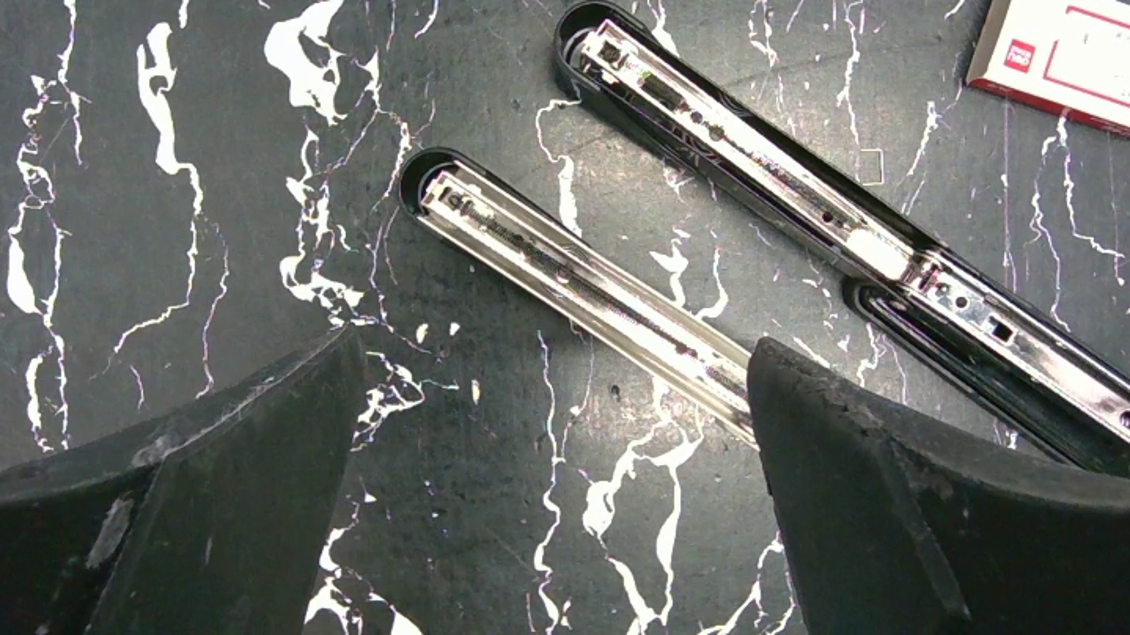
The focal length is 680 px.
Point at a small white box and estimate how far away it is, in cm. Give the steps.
Pixel: (1085, 57)
Endpoints: (1074, 118), (1113, 0)
Apparent size = sqrt((1113 - 1074)**2 + (118 - 0)**2) = 124 px
Physical size ~ 4.1 cm
Distance from the camera = focal length * physical size / apparent size = 680 * 4.1 / 124 = 22.5 cm
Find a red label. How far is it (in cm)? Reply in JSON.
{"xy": [1020, 49], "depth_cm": 23.2}
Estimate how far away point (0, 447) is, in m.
0.25
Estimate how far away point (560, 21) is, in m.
0.22
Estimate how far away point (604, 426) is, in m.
0.25
